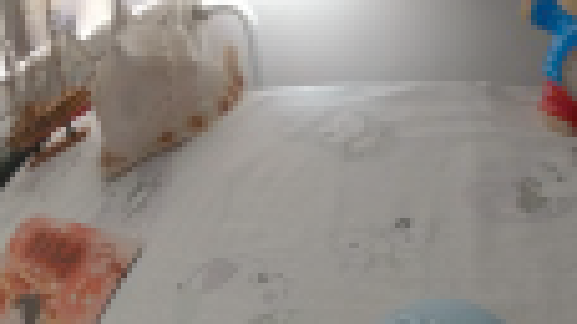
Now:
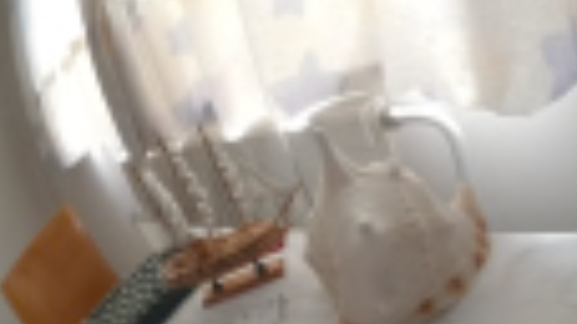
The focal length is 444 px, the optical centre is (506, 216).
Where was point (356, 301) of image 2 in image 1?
[110, 126]
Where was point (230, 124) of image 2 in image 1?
[82, 24]
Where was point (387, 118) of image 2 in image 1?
[198, 11]
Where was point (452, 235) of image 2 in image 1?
[198, 74]
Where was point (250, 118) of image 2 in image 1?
[98, 19]
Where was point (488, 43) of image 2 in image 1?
out of view
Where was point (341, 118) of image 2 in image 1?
[161, 10]
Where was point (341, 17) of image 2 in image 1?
out of view
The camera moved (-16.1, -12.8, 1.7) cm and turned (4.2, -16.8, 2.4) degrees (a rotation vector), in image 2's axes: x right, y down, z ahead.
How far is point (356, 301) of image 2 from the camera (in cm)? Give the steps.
Same point in image 1: (110, 126)
Lens distortion: too large to triangulate
Depth ~ 38.7 cm
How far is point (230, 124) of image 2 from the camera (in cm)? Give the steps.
Same point in image 1: (82, 24)
Lens distortion: too large to triangulate
Depth ~ 69.5 cm
